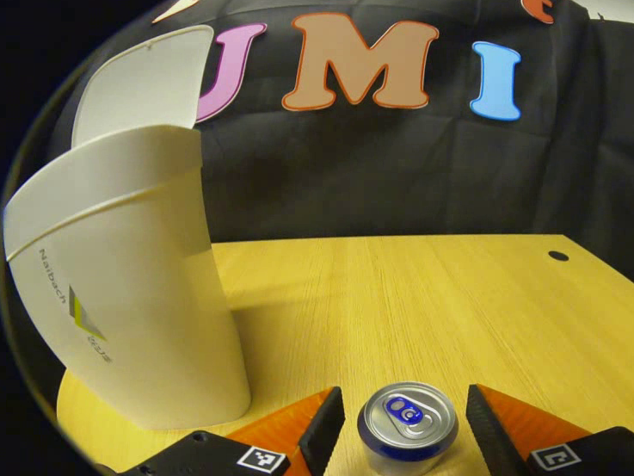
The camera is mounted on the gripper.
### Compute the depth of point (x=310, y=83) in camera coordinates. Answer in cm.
50.1 centimetres, roughly.

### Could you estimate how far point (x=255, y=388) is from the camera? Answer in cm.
Point (x=255, y=388) sits about 26.1 centimetres away.

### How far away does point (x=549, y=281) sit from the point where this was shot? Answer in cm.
I'd estimate 35.7 centimetres.

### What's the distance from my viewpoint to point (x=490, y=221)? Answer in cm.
The camera is 63.4 centimetres from point (x=490, y=221).

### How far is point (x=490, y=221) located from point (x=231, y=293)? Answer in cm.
They're about 66.8 centimetres apart.

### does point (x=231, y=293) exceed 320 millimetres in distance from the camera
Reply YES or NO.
YES.

